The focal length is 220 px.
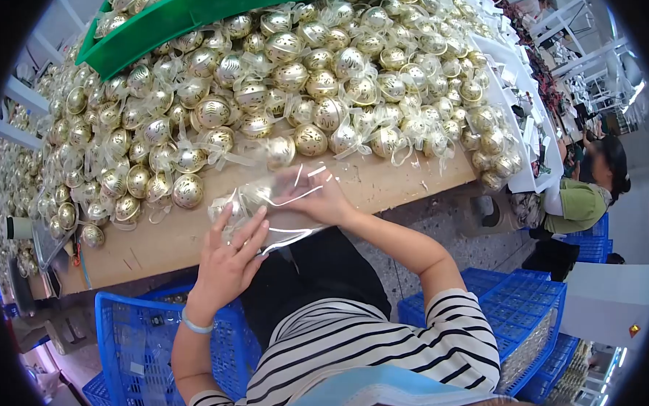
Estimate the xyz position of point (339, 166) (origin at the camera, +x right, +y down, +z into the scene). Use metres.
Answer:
(0.027, -0.066, 0.405)

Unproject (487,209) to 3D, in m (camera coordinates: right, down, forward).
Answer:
(1.237, 0.041, 1.362)

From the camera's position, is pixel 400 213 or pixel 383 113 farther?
pixel 400 213

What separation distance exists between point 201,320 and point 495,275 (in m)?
1.466

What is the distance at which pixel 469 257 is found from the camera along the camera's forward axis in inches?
50.81

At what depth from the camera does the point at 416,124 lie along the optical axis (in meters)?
0.378

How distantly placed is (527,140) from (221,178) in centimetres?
78.2

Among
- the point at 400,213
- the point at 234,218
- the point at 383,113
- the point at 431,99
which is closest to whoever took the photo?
the point at 234,218

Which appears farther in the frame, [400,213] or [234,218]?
[400,213]

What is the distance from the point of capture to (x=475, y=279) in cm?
111.8

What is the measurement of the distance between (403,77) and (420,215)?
1.057 metres

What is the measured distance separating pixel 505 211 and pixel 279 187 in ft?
3.697

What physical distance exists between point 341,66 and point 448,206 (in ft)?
4.146

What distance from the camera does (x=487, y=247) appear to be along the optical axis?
133.7 cm

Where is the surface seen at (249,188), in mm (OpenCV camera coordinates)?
(-114, -23, 326)

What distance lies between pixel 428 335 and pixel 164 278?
129.2cm

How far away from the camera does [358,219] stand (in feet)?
1.091

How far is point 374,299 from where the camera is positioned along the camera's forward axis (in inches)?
21.05

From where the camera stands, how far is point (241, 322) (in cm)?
58.3

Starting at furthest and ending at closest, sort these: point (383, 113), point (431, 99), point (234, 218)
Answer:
1. point (431, 99)
2. point (383, 113)
3. point (234, 218)

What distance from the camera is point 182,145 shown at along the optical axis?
11.90 inches

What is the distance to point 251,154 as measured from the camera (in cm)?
36.2
